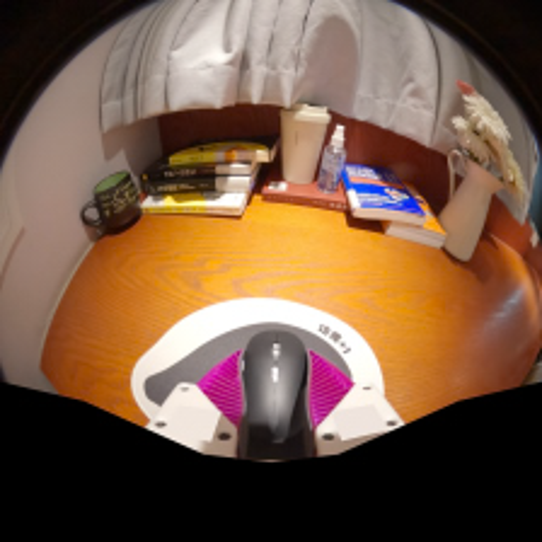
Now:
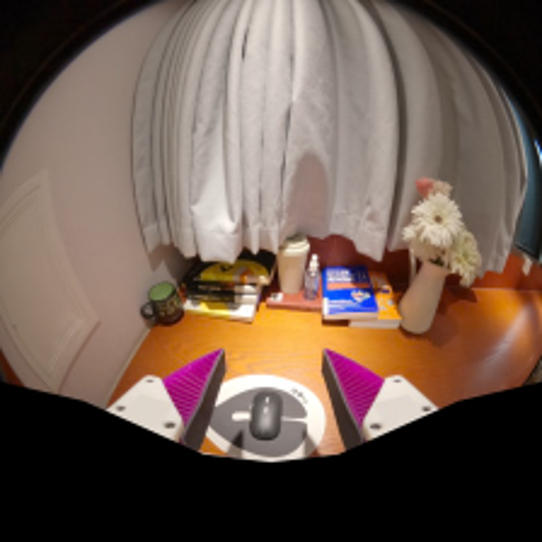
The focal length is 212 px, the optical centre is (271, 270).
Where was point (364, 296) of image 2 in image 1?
[401, 196]
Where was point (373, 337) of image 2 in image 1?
[417, 253]
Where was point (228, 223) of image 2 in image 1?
[221, 56]
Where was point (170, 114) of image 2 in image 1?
out of view
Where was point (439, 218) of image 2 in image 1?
[491, 117]
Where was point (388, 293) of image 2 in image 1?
[424, 204]
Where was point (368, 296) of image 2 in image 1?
[407, 197]
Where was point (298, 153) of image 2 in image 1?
[326, 12]
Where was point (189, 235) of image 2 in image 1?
[160, 83]
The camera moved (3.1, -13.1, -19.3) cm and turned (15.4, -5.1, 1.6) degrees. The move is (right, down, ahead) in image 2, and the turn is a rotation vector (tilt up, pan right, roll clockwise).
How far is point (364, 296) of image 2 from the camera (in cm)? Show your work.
Match in image 1: (401, 196)
Lens distortion: too large to triangulate
Estimated depth ≈ 53.4 cm
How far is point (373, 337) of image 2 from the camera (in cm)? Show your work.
Match in image 1: (417, 253)
Lens distortion: too large to triangulate
Estimated depth ≈ 48.7 cm
